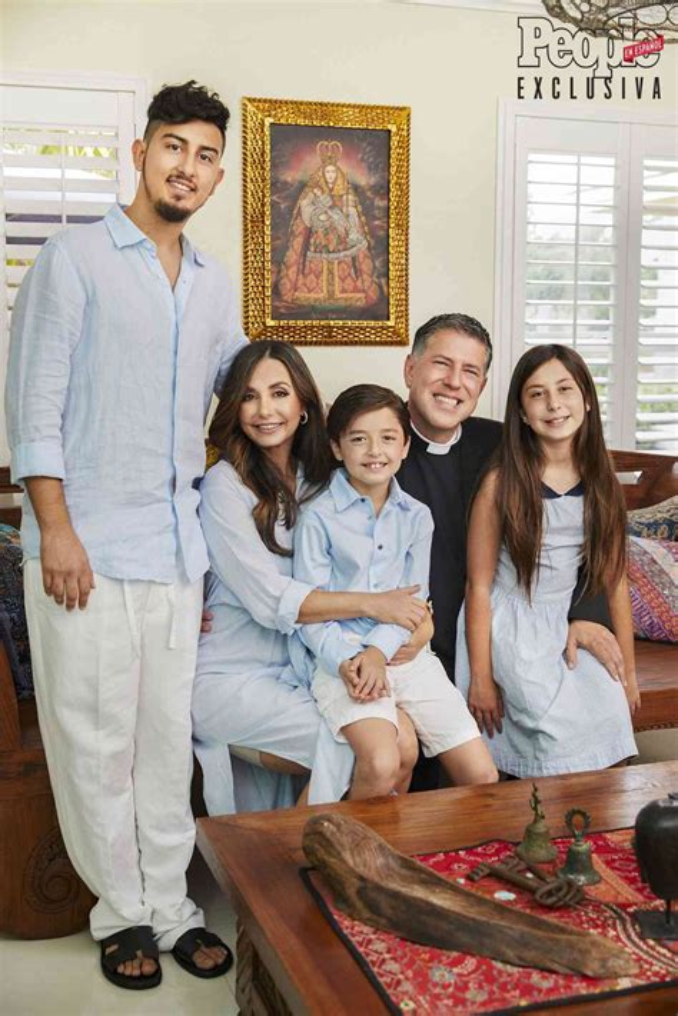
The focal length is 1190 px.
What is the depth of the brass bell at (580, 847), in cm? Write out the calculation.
Edges: (570, 810), (583, 887)
Real size ≈ 11.1 cm
Apparent size = √((583 − 570)² + (887 − 810)²) = 78 px
Distance = focal length × real size ÷ apparent size = 1190 × 11.1 ÷ 78 = 169.3 cm
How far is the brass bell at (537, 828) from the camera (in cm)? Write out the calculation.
Edges: (531, 787), (553, 861)
Real size ≈ 11.4 cm
Apparent size = √((553 − 531)² + (861 − 787)²) = 77 px
Distance = focal length × real size ÷ apparent size = 1190 × 11.4 ÷ 77 = 176.2 cm
